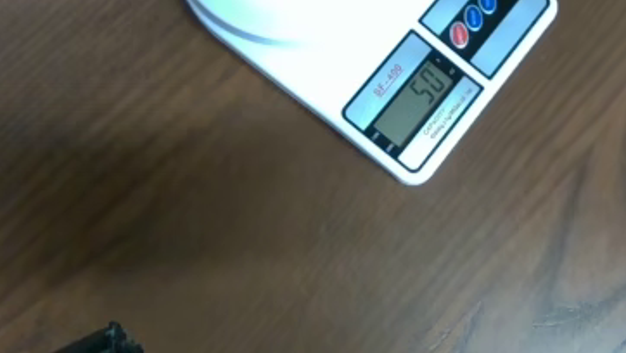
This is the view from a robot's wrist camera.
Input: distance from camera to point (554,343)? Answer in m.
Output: 0.301
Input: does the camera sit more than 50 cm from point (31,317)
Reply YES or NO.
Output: NO.
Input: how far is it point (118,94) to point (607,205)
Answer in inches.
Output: 11.9
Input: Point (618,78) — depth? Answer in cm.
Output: 32.8
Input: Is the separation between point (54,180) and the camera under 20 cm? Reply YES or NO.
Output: NO.
